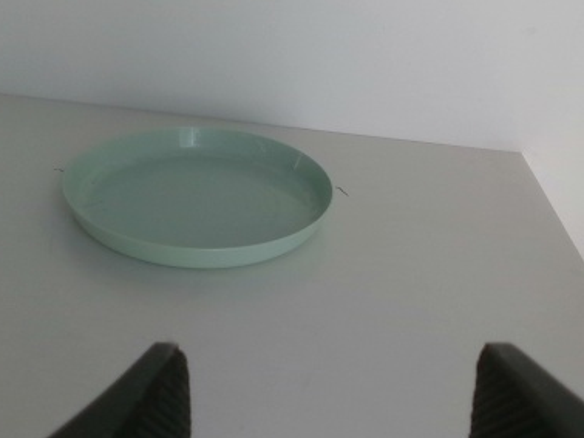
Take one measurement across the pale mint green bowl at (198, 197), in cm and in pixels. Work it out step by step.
Real size ≈ 17.9 cm
Edge pixels: (65, 197), (331, 197)
Size in the image = 331 − 65 = 266 px
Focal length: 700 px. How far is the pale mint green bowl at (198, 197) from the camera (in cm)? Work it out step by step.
Depth = focal length × real size / size in the image = 700 × 17.9 / 266 = 47.1 cm
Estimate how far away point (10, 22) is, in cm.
61.5
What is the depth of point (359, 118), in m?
0.643
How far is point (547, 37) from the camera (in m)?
0.599
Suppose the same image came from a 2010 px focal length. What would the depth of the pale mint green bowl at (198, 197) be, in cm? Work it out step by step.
Depth = focal length × real size / size in the image = 2010 × 17.9 / 266 = 135.3 cm
